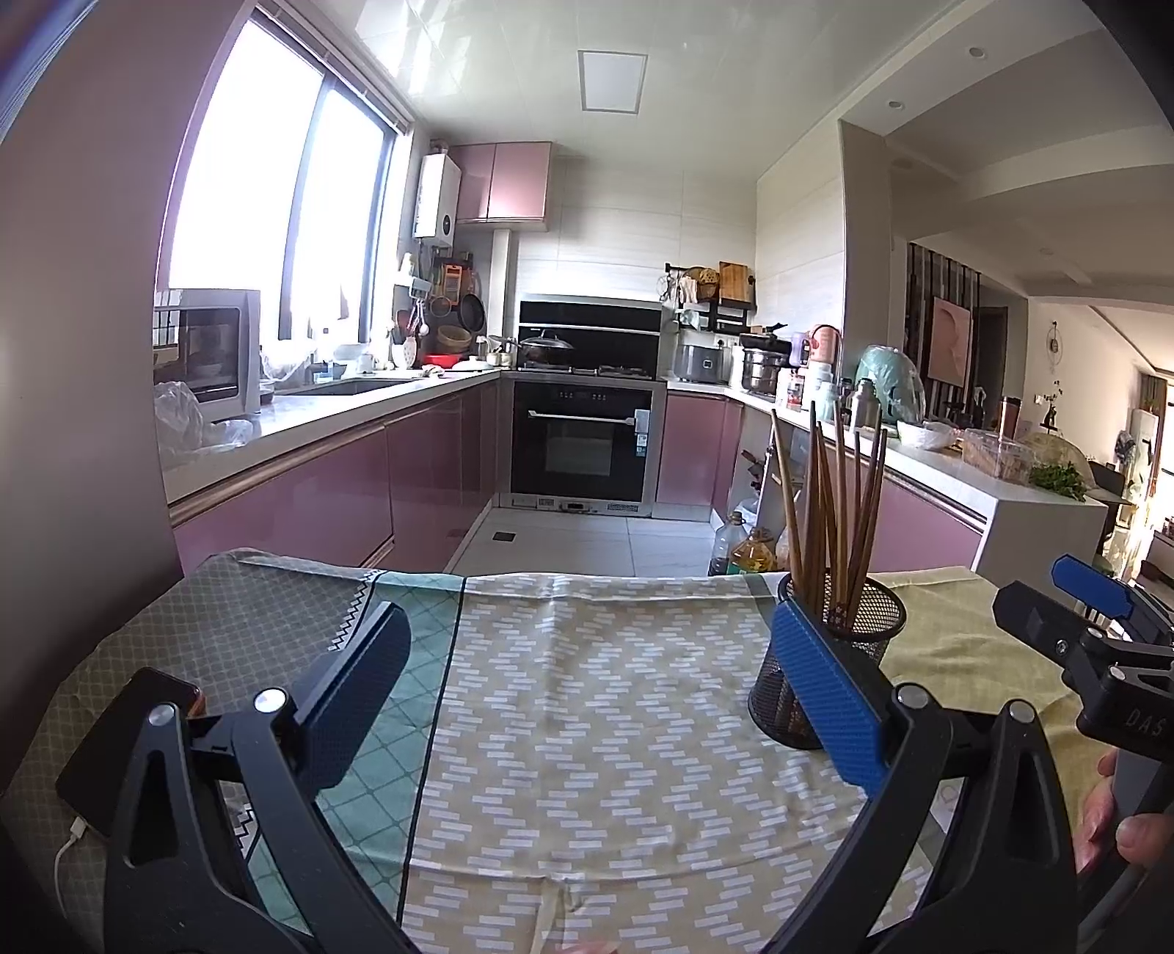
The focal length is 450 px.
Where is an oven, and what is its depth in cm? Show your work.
Position in the image: (585, 439)
Opposite edges: (508, 437), (660, 450)
Size in pixels = √((660 − 508)² + (450 − 437)²) = 153 px
Actual size ≈ 83.2 cm
Distance from the camera = focal length × actual size / size in pixels = 450 × 83.2 / 153 = 244.7 cm
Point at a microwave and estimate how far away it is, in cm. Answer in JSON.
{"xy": [210, 349], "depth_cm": 55.4}
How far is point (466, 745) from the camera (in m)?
0.228
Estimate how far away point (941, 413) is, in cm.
292.9
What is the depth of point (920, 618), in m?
0.368
